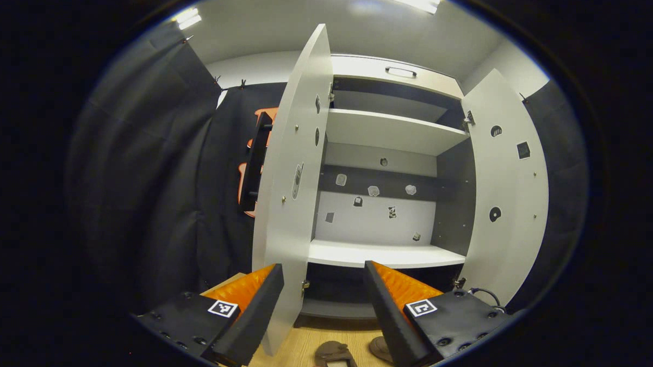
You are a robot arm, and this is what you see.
Query: Estimate the distance from the camera to the surface at (415,305). (in mm)
Result: 62 mm
Query: Along the camera's depth axis, how much farther is the surface at (324,234) than the surface at (262,225)? (in mm)
Result: 552 mm
Query: In this picture, how far from the camera is the surface at (458,224)? (in mm)
Result: 464 mm
Query: Which one is less deep in the scene, the surface at (298,78) or the surface at (253,80)?
Result: the surface at (298,78)
Query: How long would a straight line from the surface at (298,78) to the surface at (262,225) be? (in mm)
Result: 205 mm
Query: Work out how far the surface at (287,110) is from the camera's viewpoint. (in mm)
Result: 175 mm
